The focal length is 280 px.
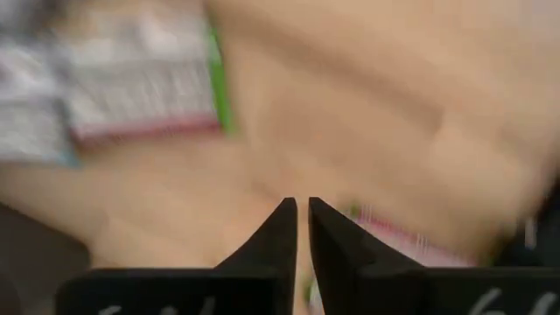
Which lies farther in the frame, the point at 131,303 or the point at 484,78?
the point at 484,78

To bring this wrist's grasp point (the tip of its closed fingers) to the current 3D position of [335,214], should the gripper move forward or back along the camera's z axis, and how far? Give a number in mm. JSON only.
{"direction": "back", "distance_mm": 22}

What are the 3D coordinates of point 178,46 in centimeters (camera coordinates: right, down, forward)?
(-9.1, -10.2, 25.9)

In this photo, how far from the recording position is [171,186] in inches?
10.60

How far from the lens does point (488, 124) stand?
268mm

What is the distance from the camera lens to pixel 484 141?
26.9cm

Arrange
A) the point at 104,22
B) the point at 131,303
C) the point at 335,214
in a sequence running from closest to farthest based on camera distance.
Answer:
1. the point at 131,303
2. the point at 335,214
3. the point at 104,22

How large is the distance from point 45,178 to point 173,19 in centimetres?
19.3

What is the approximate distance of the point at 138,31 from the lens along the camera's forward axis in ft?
0.84

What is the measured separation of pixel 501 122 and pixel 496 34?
83mm

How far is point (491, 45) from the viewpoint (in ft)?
0.87

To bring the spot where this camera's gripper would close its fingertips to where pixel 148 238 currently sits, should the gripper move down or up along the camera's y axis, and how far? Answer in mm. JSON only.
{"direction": "down", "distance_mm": 59}

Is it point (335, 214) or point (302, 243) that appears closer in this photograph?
point (335, 214)

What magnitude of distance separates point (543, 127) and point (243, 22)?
30.1cm

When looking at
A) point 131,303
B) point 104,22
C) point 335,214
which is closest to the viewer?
point 131,303

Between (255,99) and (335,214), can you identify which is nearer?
(335,214)

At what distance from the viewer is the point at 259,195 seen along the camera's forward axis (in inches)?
10.66

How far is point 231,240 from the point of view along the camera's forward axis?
27.3cm

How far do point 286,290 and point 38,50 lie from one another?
319 mm

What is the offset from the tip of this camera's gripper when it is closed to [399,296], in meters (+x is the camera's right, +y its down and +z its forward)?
(0.008, 0.002, -0.067)

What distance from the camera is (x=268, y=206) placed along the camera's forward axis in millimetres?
271

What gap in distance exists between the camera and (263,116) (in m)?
0.27

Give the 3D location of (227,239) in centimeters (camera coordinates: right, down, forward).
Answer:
(-4.9, 7.8, 27.3)

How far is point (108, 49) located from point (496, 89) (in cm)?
36.4

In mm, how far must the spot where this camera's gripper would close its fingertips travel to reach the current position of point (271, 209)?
166

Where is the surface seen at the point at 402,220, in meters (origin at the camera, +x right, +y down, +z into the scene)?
(0.120, 0.060, 0.272)

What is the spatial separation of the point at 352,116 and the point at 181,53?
0.553 feet
